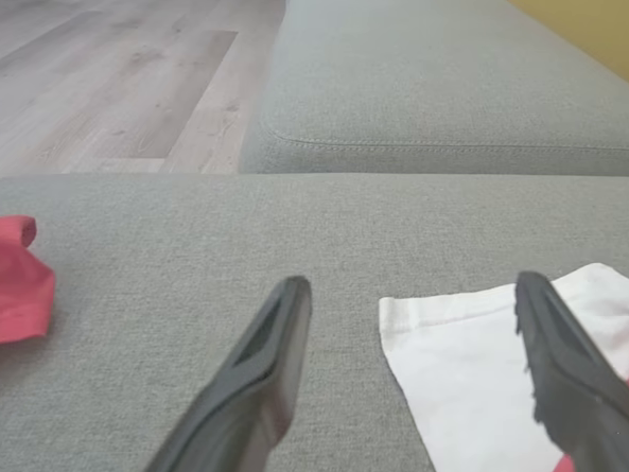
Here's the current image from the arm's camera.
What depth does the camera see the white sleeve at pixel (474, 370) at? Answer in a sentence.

It's about 0.220 meters away.

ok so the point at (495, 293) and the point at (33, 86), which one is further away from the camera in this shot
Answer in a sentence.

The farther one is the point at (33, 86).

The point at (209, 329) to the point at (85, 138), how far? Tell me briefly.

Just about 1.256 meters.

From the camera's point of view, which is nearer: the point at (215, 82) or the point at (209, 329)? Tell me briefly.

Going with the point at (209, 329).

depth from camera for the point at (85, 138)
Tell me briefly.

Around 1.377 meters.

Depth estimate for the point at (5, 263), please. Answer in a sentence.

The depth is 0.261 meters.

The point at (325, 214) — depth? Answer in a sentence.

It's about 0.353 meters away.

